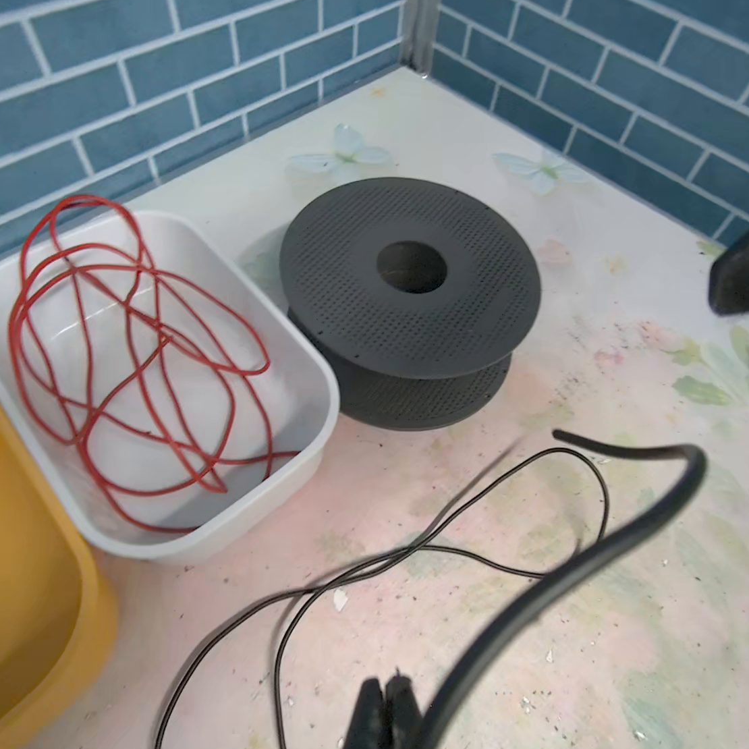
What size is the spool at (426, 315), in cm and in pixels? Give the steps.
Physical span ≈ 20.9 cm
Edge pixels: (356, 182), (477, 409)
Apparent span = sqrt((477 - 356)^2 + (409 - 182)^2) = 257 px
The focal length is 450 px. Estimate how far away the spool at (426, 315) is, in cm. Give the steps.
Distance from the camera = focal length * physical span / apparent span = 450 * 20.9 / 257 = 36.6 cm
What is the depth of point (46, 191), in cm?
42.5
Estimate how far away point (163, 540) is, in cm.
29.7
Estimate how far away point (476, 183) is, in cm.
51.6
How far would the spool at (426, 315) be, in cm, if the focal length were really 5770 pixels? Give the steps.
Distance from the camera = focal length * physical span / apparent span = 5770 * 20.9 / 257 = 469.2 cm
